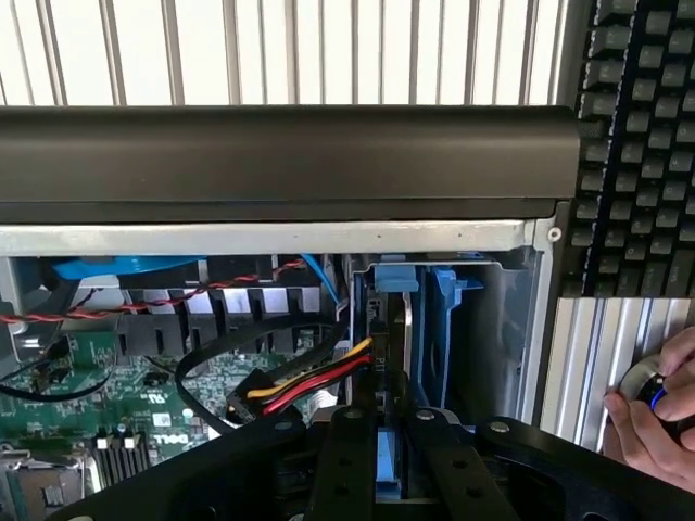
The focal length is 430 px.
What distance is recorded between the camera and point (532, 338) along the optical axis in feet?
0.54

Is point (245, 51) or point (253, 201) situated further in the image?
point (245, 51)

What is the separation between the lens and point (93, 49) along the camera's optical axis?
28.5 cm

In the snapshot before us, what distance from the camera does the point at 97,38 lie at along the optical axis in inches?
11.16

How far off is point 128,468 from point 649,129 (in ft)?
1.51

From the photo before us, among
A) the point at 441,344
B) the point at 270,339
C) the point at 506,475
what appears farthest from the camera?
the point at 270,339

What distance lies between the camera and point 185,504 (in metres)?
0.07

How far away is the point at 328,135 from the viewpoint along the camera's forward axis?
0.14 m

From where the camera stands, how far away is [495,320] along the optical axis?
0.21 meters

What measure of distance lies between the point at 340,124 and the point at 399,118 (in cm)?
2.0

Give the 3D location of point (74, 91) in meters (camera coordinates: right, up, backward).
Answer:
(-0.188, 0.120, -0.292)

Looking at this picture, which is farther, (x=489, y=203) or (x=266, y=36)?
(x=266, y=36)

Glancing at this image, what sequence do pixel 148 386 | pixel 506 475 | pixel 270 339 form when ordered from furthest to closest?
pixel 148 386, pixel 270 339, pixel 506 475

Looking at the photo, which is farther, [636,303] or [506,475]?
[636,303]

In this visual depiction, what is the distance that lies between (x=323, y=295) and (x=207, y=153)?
110 millimetres

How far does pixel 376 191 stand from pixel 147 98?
233mm

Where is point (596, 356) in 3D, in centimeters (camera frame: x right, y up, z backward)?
(21.3, -7.8, -36.2)

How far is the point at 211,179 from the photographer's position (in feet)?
0.46

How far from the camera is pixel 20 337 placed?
162mm

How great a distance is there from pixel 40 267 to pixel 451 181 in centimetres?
16.1

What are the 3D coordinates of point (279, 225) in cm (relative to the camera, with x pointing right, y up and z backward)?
(-2.3, 1.4, -14.5)

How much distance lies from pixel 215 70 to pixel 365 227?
0.21 metres

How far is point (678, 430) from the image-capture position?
0.34 m
